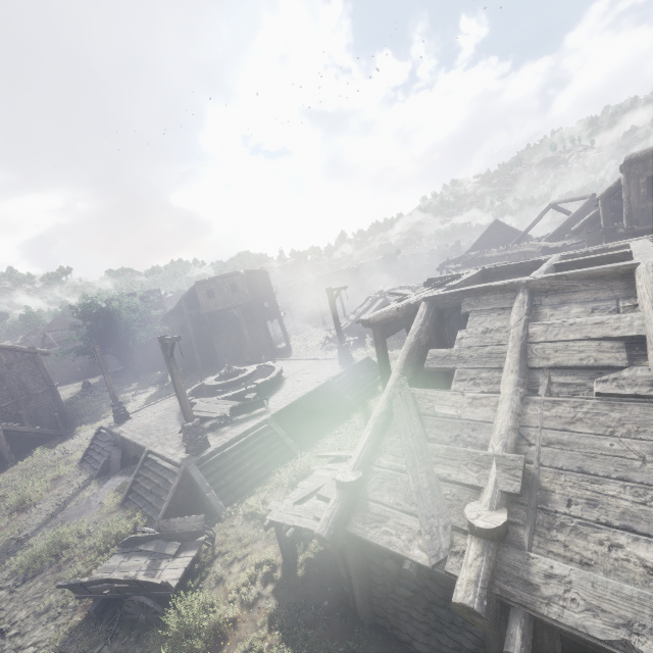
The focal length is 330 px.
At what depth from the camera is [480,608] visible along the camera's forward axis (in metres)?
3.95

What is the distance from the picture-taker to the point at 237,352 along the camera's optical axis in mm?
35156

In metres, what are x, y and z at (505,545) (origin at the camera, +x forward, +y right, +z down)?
(4.34, 2.38, 2.91)

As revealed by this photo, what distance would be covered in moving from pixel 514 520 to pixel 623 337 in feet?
11.8

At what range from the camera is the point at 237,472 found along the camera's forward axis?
12.3 m

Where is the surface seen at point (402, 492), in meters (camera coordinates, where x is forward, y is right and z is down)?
(5.66, 1.32, 2.87)

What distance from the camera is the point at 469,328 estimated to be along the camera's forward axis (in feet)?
25.3

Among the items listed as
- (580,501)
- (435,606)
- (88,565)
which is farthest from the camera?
(88,565)

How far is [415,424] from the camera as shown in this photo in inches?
252

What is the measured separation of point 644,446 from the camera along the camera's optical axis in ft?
14.3

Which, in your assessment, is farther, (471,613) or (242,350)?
(242,350)

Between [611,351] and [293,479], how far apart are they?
32.5ft

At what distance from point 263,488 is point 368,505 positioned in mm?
7560

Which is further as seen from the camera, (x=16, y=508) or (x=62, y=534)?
(x=16, y=508)

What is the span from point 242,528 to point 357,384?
32.0ft

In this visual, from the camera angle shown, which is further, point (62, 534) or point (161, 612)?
point (62, 534)

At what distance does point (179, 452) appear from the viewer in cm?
1340

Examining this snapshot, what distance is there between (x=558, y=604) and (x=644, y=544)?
120cm

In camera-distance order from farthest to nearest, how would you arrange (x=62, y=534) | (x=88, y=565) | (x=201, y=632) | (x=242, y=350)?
1. (x=242, y=350)
2. (x=62, y=534)
3. (x=88, y=565)
4. (x=201, y=632)

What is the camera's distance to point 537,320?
6.82 metres

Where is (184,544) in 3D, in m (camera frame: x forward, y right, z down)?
(9.23, -4.02, 6.16)

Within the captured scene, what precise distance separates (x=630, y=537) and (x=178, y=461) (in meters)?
12.8

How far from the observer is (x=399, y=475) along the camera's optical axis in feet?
19.4
